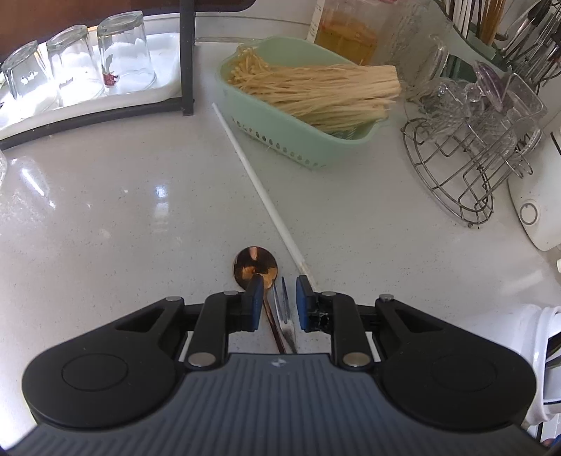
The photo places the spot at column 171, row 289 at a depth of 17 cm.
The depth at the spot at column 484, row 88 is 19 cm.
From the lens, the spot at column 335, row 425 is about 4 cm away.
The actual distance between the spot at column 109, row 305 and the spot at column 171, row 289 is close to 5 cm.
